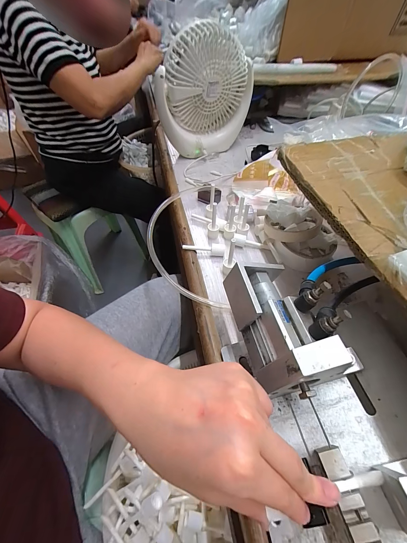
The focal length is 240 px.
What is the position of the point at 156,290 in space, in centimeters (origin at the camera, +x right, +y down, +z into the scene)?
(-8.1, 3.3, 41.4)

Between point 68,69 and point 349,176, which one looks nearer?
point 349,176

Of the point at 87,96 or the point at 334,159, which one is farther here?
the point at 87,96

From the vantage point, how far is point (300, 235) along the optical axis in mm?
342

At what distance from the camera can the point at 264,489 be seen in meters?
0.12

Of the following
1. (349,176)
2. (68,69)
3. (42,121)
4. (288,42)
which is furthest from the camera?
(42,121)

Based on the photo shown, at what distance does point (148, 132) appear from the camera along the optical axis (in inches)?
38.04

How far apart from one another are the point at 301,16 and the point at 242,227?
52.4 cm

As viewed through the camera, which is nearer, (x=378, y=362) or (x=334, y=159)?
(x=378, y=362)

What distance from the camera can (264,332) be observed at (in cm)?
21.5

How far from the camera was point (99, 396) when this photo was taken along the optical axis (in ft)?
0.57

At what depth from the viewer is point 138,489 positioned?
0.32 meters

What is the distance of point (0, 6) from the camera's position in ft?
1.54

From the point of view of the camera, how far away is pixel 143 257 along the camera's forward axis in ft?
4.33

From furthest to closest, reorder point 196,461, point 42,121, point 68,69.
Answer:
point 42,121
point 68,69
point 196,461

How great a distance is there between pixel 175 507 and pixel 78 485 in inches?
5.30

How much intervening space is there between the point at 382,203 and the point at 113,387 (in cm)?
29.1

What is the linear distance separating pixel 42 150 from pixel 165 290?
655 millimetres

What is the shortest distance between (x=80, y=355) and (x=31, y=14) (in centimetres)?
65.8

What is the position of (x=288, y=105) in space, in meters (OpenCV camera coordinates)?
(0.242, -0.475, 0.685)

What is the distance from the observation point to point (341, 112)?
1.743ft

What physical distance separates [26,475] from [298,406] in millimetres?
301

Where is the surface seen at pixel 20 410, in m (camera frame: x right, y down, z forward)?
(-0.238, 0.180, 0.312)
